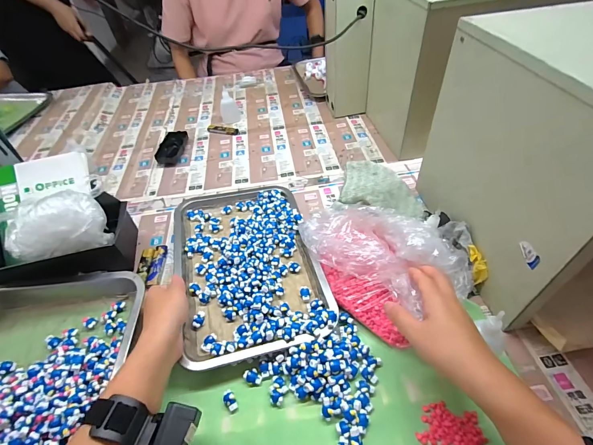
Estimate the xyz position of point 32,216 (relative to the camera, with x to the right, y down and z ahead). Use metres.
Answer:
(-0.342, -0.008, 0.404)

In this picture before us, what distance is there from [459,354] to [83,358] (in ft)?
1.438

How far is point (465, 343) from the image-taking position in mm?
286

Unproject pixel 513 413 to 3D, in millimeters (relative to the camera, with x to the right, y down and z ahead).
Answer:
(175, 154, 251)

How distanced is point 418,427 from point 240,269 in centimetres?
28.5

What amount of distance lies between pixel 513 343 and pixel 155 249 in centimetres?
54.0

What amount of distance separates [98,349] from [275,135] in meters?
0.562

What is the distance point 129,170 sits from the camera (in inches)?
28.16

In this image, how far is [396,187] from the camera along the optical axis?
0.569m

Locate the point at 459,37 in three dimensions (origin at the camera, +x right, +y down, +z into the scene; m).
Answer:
(0.209, -0.238, 0.402)

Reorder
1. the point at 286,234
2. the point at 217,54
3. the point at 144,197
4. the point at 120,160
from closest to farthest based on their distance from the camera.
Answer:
the point at 286,234 < the point at 144,197 < the point at 120,160 < the point at 217,54

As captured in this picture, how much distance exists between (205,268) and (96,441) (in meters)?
0.244

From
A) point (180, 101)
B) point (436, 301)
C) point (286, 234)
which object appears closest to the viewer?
point (436, 301)

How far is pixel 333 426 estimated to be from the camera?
0.337 metres

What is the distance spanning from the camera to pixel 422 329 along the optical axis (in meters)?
0.308

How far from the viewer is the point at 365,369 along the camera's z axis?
369mm

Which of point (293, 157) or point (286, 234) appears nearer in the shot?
point (286, 234)

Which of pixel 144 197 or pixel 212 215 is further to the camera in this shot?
pixel 144 197

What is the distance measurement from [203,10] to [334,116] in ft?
2.084

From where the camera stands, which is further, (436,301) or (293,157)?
(293,157)

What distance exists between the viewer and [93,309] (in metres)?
0.468

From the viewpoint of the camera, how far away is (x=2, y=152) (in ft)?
1.693

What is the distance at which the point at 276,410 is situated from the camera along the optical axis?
355mm
